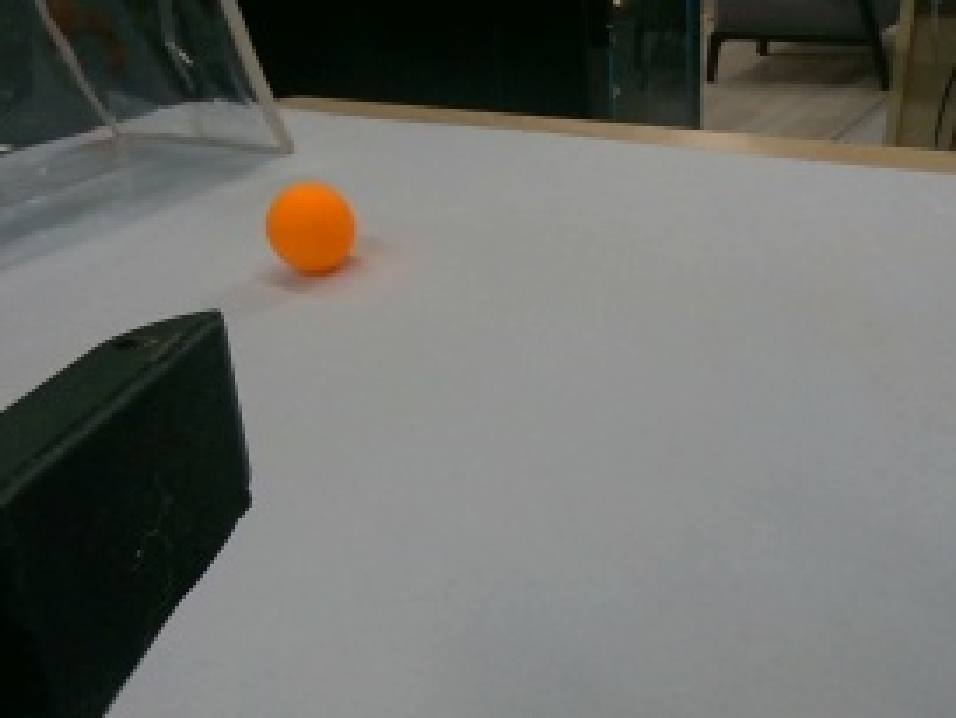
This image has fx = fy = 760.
object width the orange ball (centimetres)	3.8
